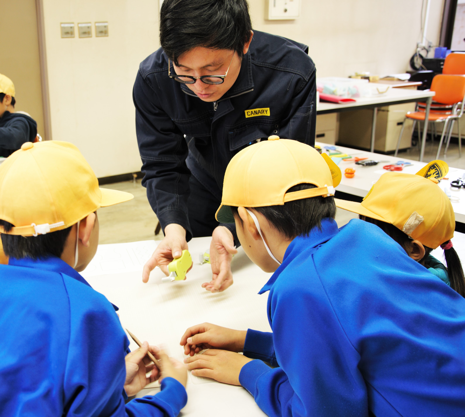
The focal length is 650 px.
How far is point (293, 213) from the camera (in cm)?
110.0
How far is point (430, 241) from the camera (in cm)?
128.0
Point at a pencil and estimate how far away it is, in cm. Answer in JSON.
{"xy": [148, 353], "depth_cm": 120.5}
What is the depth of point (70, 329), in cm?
98.0
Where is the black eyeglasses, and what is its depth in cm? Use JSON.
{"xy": [202, 78], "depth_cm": 134.6}
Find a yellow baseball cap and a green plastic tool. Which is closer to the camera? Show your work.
Yellow baseball cap: at (275, 176), depth ~ 109.1 cm
Green plastic tool: at (178, 267), depth ~ 141.7 cm
Depths: 109.1 < 141.7
Closer: yellow baseball cap
